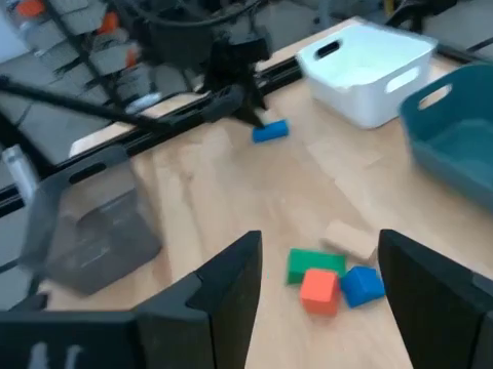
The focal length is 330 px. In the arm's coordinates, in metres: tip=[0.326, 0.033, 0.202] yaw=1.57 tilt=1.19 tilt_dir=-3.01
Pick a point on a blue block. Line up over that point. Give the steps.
Blue block: pixel (365, 285)
Going straight down, the gripper lands: below the image
Error right in the image ≈ -0.001 m
Error up in the image ≈ 0.091 m
Image right, in the arm's axes = (cos(yaw), sin(yaw)) = (cos(1.57), sin(1.57)) = (0.001, 1.000)
Image up, in the arm's axes = (-sin(yaw), cos(yaw)) = (-1.000, 0.001)
Move = error right × image right + error up × image up = -0.001 × (0.001, 1.000) + 0.091 × (-1.000, 0.001) = (-0.091, -0.001) m
New position = tip + move = (0.326, 0.033) + (-0.091, -0.001) = (0.235, 0.032) m
Distance to move = √((-0.091)² + (-0.001)²) = 0.091 m
Lined up to begin with (within 0.02 m)? 0.091 ≥ 0.02, so no
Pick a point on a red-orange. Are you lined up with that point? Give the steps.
Red-orange: pixel (318, 289)
Going straight down, the gripper lands: below the image
Error right in the image ≈ -0.042 m
Error up in the image ≈ 0.088 m
Image right, in the arm's axes = (cos(yaw), sin(yaw)) = (cos(1.57), sin(1.57)) = (0.001, 1.000)
Image up, in the arm's axes = (-sin(yaw), cos(yaw)) = (-1.000, 0.001)
Move = error right × image right + error up × image up = -0.042 × (0.001, 1.000) + 0.088 × (-1.000, 0.001) = (-0.088, -0.042) m
New position = tip + move = (0.326, 0.033) + (-0.088, -0.042) = (0.238, -0.009) m
Distance to move = √((-0.088)² + (-0.042)²) = 0.098 m
Lined up (within 0.02 m)? 0.098 ≥ 0.02, so no
